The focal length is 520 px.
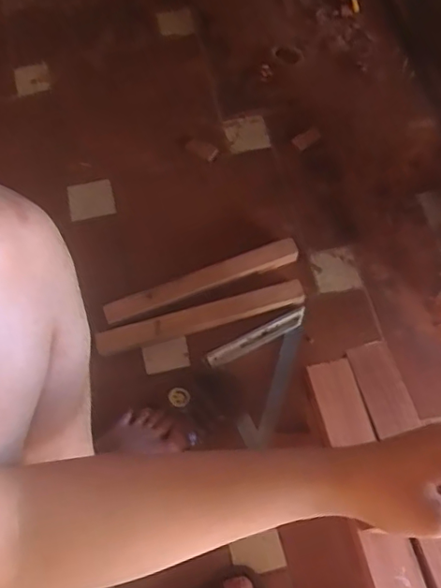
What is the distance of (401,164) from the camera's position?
93.9 centimetres

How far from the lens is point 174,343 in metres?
0.82

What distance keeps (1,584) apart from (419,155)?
35.24 inches

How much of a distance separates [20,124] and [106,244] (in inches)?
13.09

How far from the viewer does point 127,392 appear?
0.82 metres

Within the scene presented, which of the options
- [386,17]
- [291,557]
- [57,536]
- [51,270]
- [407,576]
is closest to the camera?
[57,536]

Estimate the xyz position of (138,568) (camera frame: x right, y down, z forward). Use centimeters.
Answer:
(-5.8, 19.3, 35.9)

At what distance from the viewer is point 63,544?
33.6cm

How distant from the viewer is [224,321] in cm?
82.5

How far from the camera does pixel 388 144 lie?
37.10 inches

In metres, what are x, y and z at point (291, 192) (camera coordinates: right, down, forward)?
(0.123, -0.176, 0.925)

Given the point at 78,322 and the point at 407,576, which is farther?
the point at 407,576

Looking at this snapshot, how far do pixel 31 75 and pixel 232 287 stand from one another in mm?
622

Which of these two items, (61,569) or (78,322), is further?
(78,322)

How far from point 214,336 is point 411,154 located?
0.48 m

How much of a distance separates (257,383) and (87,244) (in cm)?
38.5

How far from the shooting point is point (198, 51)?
1.08 meters

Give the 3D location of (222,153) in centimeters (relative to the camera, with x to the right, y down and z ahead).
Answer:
(0.3, -25.7, 97.1)

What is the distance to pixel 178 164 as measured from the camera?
932 mm

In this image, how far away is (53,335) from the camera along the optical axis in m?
0.39

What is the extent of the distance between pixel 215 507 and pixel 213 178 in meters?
0.68

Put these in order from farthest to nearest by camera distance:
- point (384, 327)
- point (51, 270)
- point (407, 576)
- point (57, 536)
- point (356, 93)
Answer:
1. point (356, 93)
2. point (384, 327)
3. point (407, 576)
4. point (51, 270)
5. point (57, 536)

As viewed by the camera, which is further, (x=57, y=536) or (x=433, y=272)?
(x=433, y=272)
